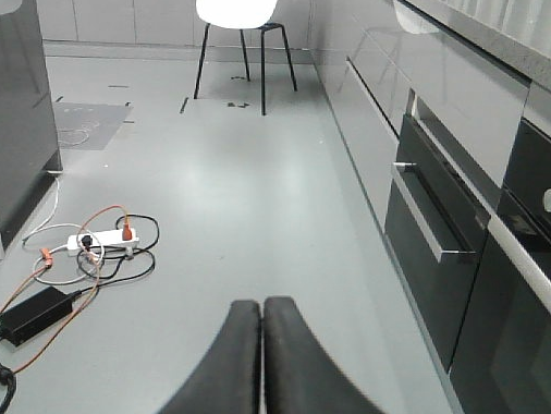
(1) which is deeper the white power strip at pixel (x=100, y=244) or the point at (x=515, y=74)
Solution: The white power strip at pixel (x=100, y=244), I'd say.
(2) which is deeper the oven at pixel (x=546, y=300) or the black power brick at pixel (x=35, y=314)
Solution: The black power brick, I'd say.
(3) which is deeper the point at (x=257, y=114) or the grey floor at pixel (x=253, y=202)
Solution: The point at (x=257, y=114), I'd say.
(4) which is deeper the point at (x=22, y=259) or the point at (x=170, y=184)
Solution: The point at (x=170, y=184), I'd say.
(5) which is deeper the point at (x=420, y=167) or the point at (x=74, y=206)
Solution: The point at (x=74, y=206), I'd say.
